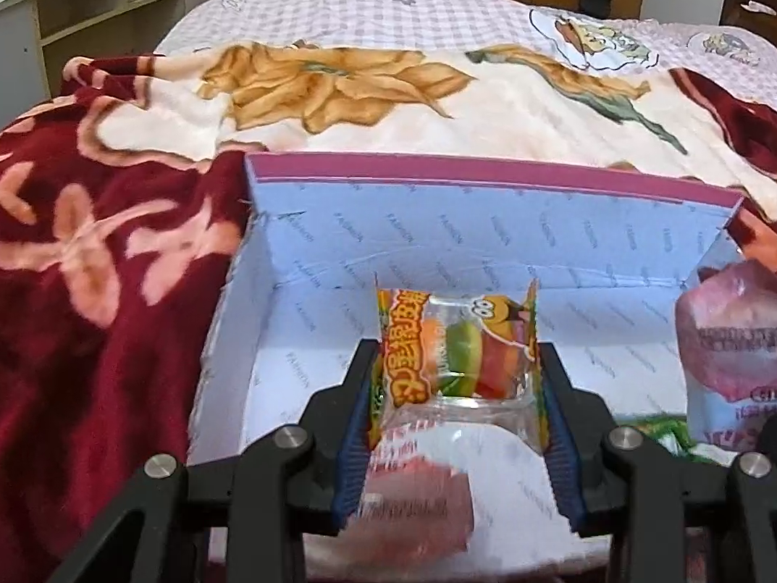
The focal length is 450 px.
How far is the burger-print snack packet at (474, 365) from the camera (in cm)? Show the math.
True size ≈ 3.9 cm
Edges: (380, 362), (539, 368)
Size in pixels = √((539 - 380)² + (368 - 362)²) = 159 px
Depth = focal length × true size / size in pixels = 450 × 3.9 / 159 = 11.0 cm
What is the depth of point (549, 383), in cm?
9.7
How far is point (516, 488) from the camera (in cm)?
17.1
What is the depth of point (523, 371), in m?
0.10
